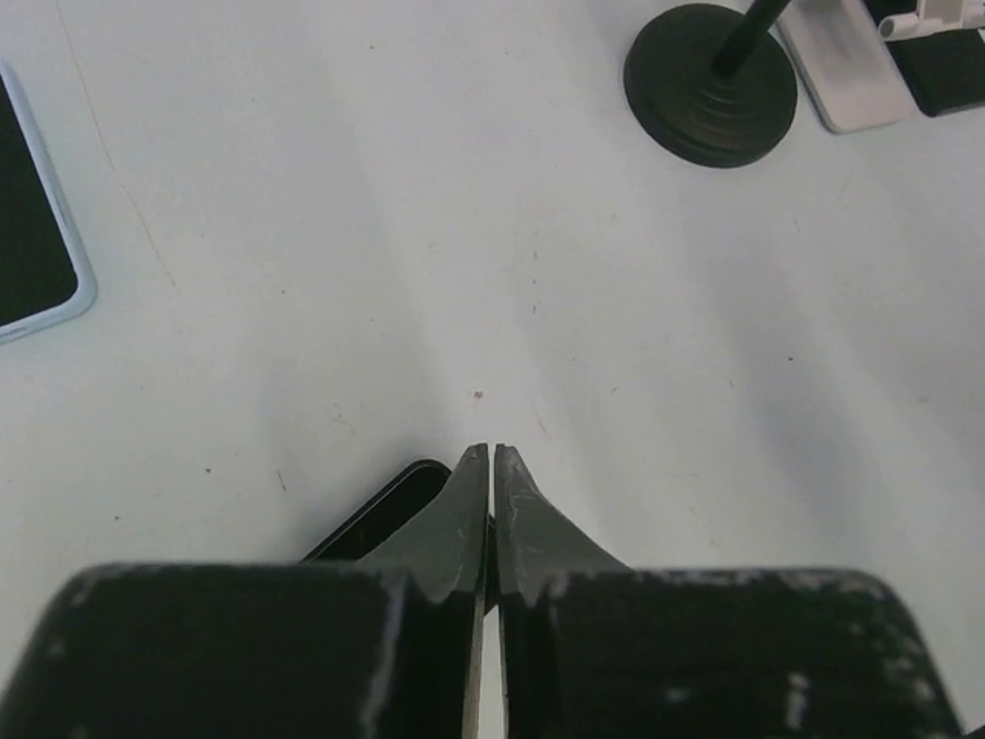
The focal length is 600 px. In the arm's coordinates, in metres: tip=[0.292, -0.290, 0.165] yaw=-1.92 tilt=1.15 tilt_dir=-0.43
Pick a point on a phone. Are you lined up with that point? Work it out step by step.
Phone: at (46, 273)
Spot straight below the gripper: (442, 491)
Offset right in the image ≈ -0.190 m
Offset up in the image ≈ 0.100 m
Image right, in the arm's axes = (cos(yaw), sin(yaw)) = (cos(-1.92), sin(-1.92)) = (-0.342, -0.940)
Image up, in the arm's axes = (-sin(yaw), cos(yaw)) = (0.940, -0.342)
Move = offset right · image right + offset up · image up = -0.190 · (-0.342, -0.940) + 0.100 · (0.940, -0.342) = (0.159, 0.144) m
Target = tip + move = (0.292, -0.290) + (0.159, 0.144) = (0.451, -0.146) m
Distance to move = √(0.159² + 0.144²) = 0.215 m
Lined up (within 0.02 m)? 0.215 ≥ 0.02, so no
